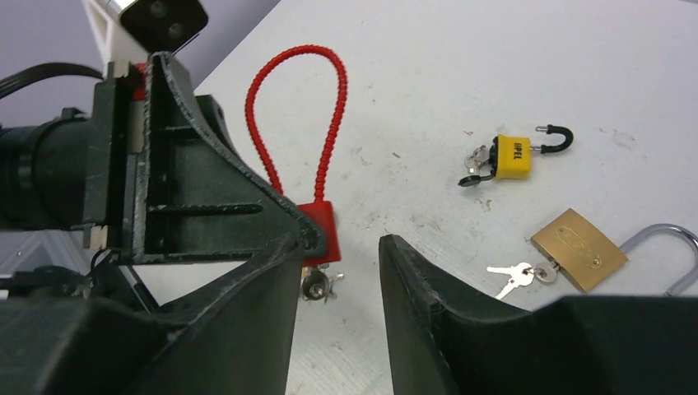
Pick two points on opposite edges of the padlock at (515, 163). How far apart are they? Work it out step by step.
Physical span ≈ 4.7 cm
Opposite edges: (511, 137), (519, 179)
Span in pixels = √((519 − 511)² + (179 − 137)²) = 43 px
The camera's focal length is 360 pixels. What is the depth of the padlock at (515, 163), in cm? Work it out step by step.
Distance from the camera = focal length × physical span ÷ span in pixels = 360 × 4.7 ÷ 43 = 39.3 cm
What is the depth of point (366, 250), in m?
0.42
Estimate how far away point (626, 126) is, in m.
0.39
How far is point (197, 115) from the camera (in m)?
0.17
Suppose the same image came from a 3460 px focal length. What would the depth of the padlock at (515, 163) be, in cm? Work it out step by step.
Distance from the camera = focal length × physical span ÷ span in pixels = 3460 × 4.7 ÷ 43 = 378.2 cm
